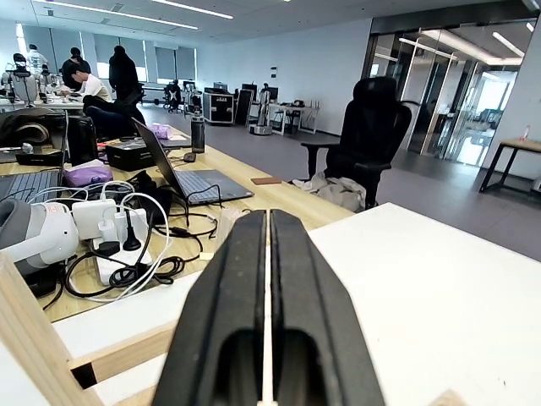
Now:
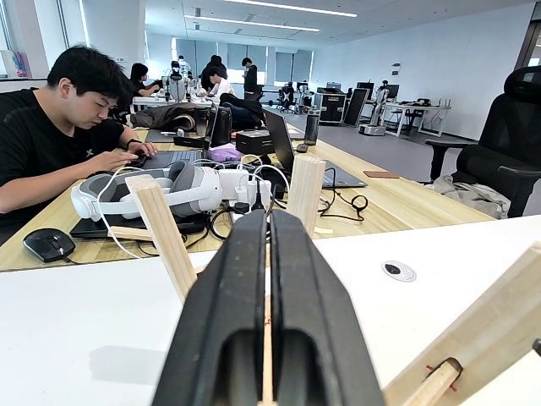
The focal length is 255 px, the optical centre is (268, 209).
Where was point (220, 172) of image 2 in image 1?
[74, 208]
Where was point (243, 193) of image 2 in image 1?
[111, 229]
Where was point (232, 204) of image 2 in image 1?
[96, 245]
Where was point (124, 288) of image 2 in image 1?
out of view
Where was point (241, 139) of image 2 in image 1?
[113, 152]
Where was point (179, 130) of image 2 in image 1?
[25, 145]
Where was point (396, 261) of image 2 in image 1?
hidden
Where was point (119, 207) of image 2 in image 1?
out of view
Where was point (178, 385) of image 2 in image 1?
on the gripper
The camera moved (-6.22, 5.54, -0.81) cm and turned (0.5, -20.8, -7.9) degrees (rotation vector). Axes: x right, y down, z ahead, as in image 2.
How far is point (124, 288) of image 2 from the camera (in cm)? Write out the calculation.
Match in image 1: out of view, so can't triangulate
Depth ≈ 40.4 cm
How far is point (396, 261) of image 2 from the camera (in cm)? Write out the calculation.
Match in image 1: hidden, so can't triangulate
Depth ≈ 51.1 cm
